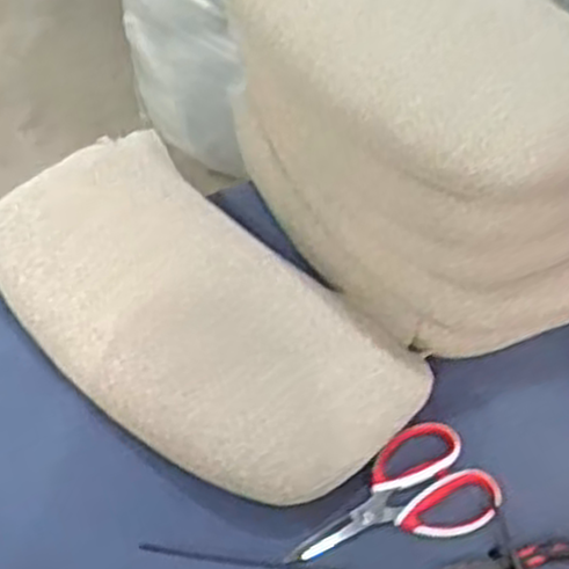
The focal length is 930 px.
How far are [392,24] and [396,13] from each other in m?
0.016

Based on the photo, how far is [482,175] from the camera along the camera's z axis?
70.4 centimetres

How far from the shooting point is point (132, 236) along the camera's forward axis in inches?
35.24

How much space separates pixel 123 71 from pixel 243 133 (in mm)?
1483

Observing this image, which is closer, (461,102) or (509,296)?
(461,102)

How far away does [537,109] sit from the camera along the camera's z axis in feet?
2.333

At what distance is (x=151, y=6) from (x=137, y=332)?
1096 mm

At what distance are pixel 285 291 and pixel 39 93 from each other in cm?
164.0

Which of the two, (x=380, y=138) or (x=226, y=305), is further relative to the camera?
(x=226, y=305)

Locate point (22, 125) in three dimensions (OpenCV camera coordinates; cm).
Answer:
(-62.9, -38.1, 219.8)

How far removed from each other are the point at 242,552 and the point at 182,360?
16.6 cm

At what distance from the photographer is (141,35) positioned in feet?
6.165

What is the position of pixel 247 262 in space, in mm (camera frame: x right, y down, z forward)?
(-36, -21, 886)

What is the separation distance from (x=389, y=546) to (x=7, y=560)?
1.004 ft

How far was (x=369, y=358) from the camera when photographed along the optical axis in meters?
0.803

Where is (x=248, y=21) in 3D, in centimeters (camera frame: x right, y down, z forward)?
(-3.4, -25.1, 88.2)

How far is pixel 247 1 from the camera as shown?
88.0 cm

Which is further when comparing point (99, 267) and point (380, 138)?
point (99, 267)

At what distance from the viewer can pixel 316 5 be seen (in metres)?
0.843

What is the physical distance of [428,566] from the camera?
749 millimetres

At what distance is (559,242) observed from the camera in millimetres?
796
